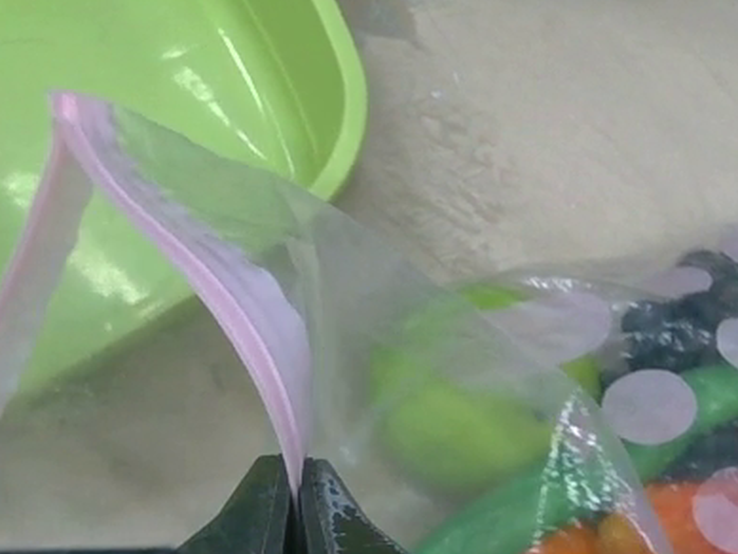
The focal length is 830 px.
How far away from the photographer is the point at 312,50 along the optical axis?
32.6 centimetres

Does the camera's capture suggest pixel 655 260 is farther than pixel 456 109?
No

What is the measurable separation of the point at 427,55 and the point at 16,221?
0.207 m

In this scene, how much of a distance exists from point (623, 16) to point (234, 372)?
0.823 feet

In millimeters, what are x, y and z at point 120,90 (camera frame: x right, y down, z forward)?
(-119, -89, 384)

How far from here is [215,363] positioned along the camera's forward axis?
0.348 meters

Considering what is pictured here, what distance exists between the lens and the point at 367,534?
9.9 centimetres

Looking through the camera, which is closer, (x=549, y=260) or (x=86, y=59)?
(x=549, y=260)

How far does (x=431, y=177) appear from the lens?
0.376 m

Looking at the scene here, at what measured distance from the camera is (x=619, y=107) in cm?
38.8

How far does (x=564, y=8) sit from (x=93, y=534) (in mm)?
321

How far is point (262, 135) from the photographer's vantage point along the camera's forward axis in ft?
1.237

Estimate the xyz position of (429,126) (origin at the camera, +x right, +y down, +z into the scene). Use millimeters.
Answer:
(27, -70, 384)

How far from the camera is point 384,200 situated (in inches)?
14.64

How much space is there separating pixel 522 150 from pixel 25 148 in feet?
0.756

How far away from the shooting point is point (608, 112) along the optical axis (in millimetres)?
387

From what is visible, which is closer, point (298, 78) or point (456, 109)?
point (298, 78)

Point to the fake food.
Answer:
[721, 524]
